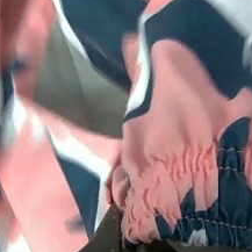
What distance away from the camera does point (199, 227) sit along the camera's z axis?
0.130 metres

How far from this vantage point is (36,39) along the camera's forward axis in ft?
0.761

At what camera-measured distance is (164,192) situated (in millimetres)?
137

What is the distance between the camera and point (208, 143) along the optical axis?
141mm

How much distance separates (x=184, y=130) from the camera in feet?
0.474

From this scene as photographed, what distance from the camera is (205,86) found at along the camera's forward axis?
0.144 meters

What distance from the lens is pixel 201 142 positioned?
0.466ft

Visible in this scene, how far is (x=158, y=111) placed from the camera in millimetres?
149

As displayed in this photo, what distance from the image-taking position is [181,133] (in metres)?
0.145
